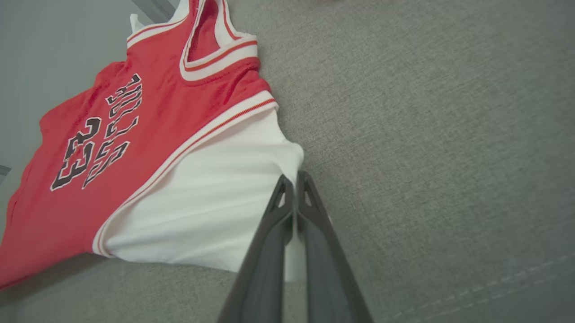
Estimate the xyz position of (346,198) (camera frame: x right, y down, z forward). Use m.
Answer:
(0.033, 0.020, 0.121)

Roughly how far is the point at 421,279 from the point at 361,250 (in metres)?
0.028

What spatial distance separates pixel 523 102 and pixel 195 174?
0.637ft

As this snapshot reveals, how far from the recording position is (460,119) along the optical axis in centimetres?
11.3

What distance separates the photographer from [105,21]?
0.538 meters

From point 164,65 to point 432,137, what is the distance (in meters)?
0.258

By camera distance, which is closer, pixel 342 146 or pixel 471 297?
pixel 471 297

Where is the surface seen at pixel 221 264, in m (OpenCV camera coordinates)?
(-0.040, 0.064, 0.136)

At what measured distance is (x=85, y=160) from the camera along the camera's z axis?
0.750ft

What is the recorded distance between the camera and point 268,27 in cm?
20.4

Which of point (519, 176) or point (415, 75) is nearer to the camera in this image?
point (519, 176)

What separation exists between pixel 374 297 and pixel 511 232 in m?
0.066

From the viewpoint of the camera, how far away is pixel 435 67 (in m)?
0.127

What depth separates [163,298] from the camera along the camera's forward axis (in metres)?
0.145

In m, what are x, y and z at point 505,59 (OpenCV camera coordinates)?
(0.120, -0.056, 0.114)

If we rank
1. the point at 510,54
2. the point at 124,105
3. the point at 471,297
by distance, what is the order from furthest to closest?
the point at 124,105
the point at 510,54
the point at 471,297

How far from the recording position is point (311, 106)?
0.489 feet

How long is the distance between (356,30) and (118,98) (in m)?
0.266

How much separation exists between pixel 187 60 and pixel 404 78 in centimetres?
19.2

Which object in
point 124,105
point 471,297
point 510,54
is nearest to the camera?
point 471,297

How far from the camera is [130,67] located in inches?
10.71

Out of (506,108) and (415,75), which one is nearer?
(506,108)

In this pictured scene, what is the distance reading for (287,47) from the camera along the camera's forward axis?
7.14 inches
